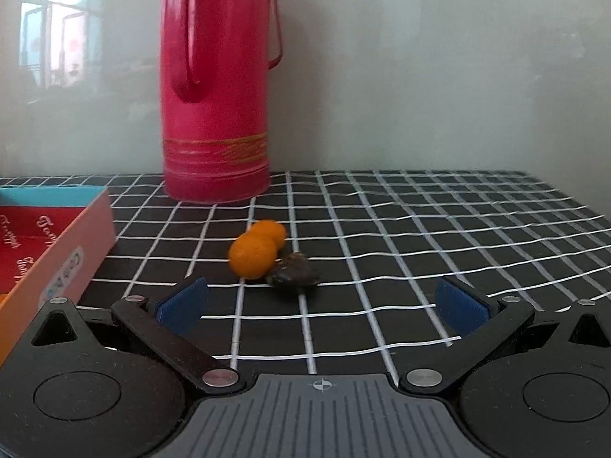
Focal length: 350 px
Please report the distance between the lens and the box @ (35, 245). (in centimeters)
26.4 cm.
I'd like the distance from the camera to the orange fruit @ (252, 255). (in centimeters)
25.3 cm.
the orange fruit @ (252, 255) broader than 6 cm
No.
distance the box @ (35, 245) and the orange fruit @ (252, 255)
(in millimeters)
243 mm.
